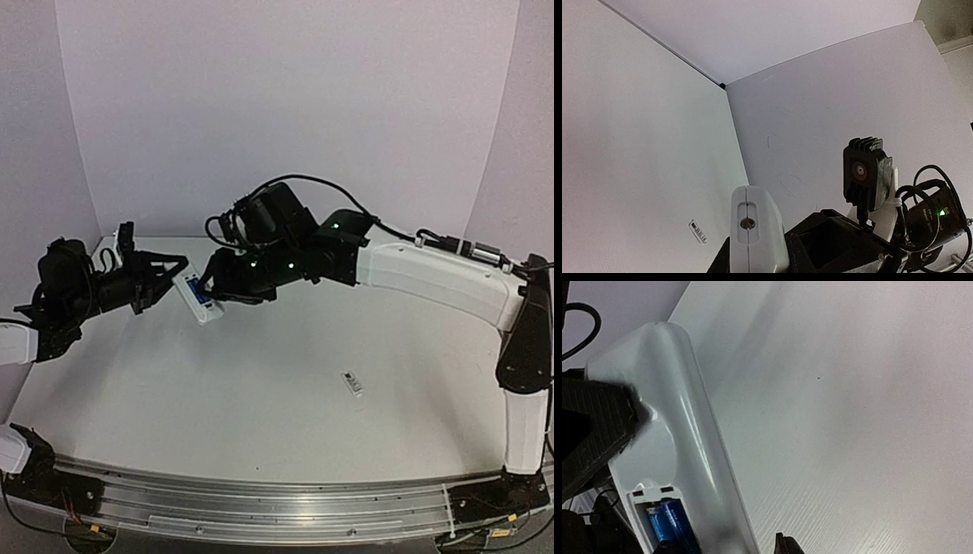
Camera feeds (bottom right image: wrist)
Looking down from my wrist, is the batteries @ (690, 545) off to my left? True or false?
True
